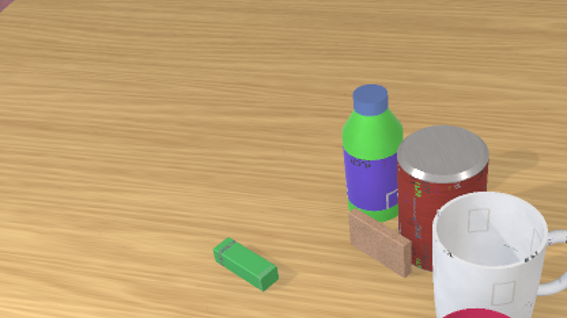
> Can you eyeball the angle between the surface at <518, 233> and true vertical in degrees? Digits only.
1
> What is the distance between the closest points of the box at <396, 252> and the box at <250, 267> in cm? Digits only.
8
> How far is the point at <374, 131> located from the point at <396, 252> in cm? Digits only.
11
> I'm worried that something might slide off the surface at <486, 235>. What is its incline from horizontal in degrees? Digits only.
88
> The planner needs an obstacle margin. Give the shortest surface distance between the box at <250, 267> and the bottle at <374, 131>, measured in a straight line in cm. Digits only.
10
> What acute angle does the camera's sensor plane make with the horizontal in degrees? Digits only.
53
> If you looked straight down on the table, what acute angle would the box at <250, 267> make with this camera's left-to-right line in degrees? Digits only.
44
